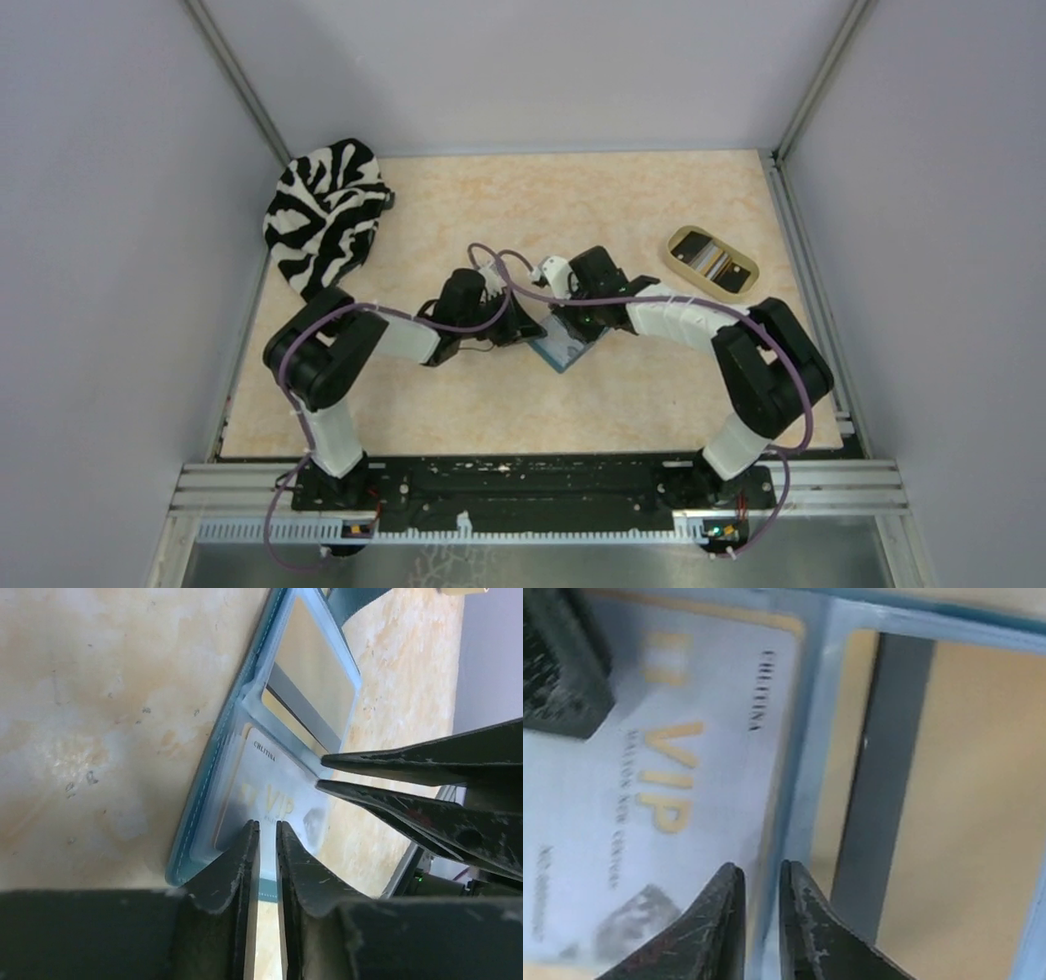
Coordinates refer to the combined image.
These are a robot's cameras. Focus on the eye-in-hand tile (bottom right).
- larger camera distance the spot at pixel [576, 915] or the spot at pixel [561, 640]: spot at pixel [576, 915]
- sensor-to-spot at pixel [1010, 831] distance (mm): 154
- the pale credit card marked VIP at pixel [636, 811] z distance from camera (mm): 152
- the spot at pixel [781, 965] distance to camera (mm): 164
